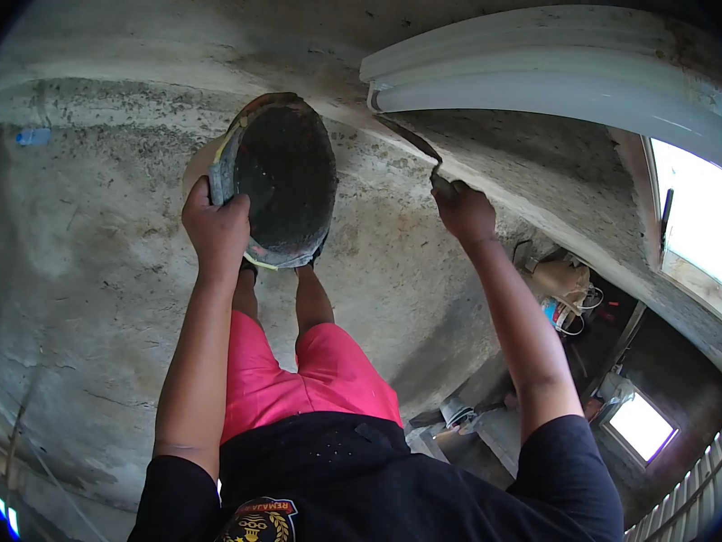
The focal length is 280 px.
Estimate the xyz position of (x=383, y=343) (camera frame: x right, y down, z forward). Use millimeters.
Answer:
(130, 415, 1557)

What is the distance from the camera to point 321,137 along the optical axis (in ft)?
1.59

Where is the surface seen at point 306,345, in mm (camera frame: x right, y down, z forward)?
(-145, 197, 709)

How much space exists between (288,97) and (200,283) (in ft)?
0.97

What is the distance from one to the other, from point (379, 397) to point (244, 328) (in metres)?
0.34

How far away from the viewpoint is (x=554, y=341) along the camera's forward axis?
312mm

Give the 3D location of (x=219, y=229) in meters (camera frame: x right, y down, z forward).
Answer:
(-0.150, -0.045, 0.266)

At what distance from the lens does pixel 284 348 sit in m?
1.34

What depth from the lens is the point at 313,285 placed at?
973mm

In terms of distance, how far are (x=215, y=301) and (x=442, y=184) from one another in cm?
41.8

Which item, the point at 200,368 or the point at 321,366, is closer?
the point at 200,368

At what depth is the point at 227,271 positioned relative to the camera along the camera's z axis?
28.1 centimetres

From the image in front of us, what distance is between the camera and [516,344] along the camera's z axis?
0.34 m

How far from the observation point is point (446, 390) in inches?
81.95

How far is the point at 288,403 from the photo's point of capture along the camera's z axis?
44.9 cm

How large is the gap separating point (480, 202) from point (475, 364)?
206.9cm

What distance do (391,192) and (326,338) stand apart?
0.74m

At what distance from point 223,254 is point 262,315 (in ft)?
3.46

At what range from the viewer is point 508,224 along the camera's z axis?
4.850 ft
